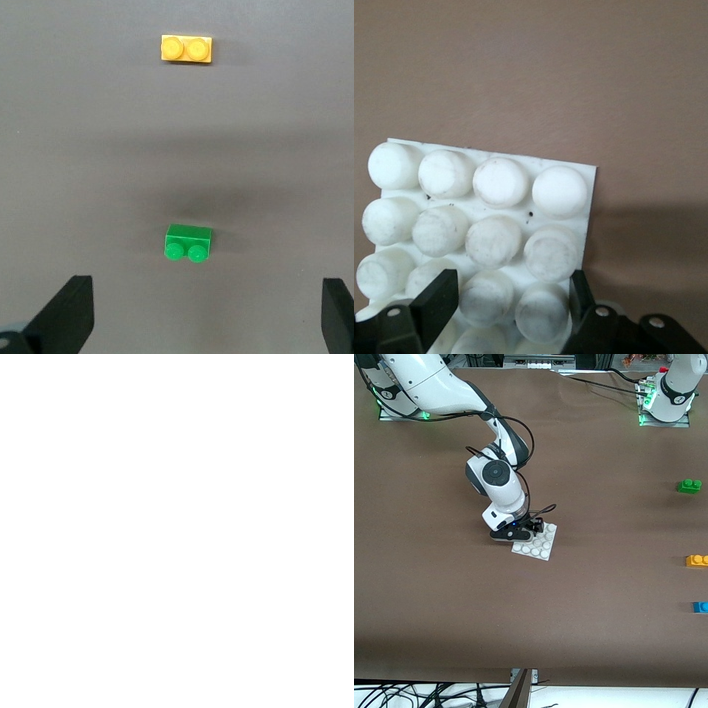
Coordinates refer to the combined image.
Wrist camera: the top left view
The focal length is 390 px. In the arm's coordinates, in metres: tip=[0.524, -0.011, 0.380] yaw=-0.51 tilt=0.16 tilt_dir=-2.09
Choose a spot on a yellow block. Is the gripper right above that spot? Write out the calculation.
Yellow block: at (186, 49)
Going straight down, the gripper lands at: (226, 115)
Error right in the image: about -0.046 m
Error up in the image: about 0.091 m
Image right, in the arm's axes = (cos(yaw), sin(yaw)) = (cos(-0.51), sin(-0.51)) = (0.873, -0.488)
Image up, in the arm's axes = (-sin(yaw), cos(yaw)) = (0.488, 0.873)
Move = error right * image right + error up * image up = -0.046 * (0.873, -0.488) + 0.091 * (0.488, 0.873) = (0.004, 0.102) m
Target = tip + move = (0.524, -0.011) + (0.004, 0.102) = (0.528, 0.091) m
Length of the move = sqrt(0.004^2 + 0.102^2) = 0.102 m
Lined up (within 0.02 m)? 0.102 >= 0.02, so no
